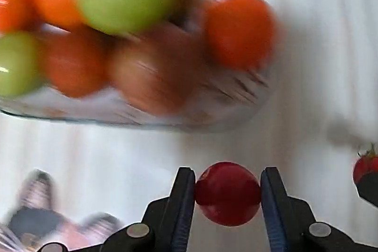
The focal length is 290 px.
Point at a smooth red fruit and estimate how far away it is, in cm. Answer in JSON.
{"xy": [227, 193], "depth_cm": 11.0}
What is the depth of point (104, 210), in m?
0.207
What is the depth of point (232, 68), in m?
0.225
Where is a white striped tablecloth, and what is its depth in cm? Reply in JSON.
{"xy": [340, 6], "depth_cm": 31.9}
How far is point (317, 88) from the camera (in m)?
0.280
